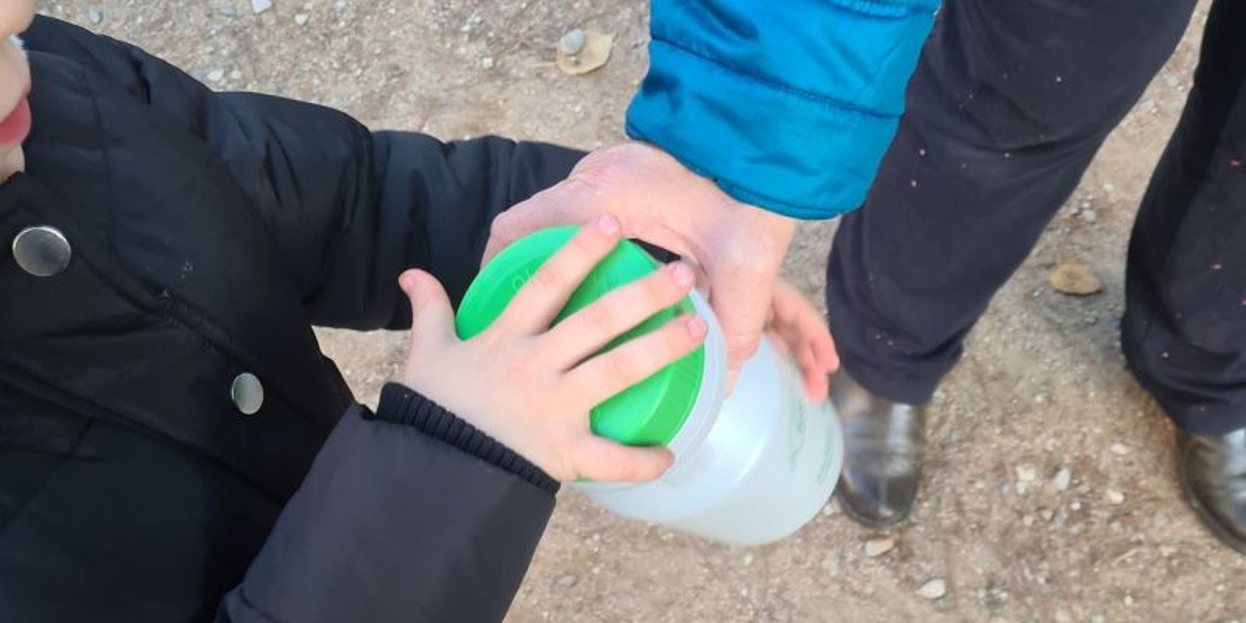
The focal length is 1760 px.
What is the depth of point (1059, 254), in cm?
127.5
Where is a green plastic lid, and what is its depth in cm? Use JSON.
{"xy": [617, 270], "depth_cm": 71.4}
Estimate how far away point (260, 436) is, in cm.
79.9
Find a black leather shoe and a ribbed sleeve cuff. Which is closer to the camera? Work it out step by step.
Black leather shoe: pixel (877, 454), depth ≈ 118.2 cm
Ribbed sleeve cuff: pixel (454, 433), depth ≈ 69.5 cm
Depths: 69.5 < 118.2
Closer: ribbed sleeve cuff
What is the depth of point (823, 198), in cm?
79.3
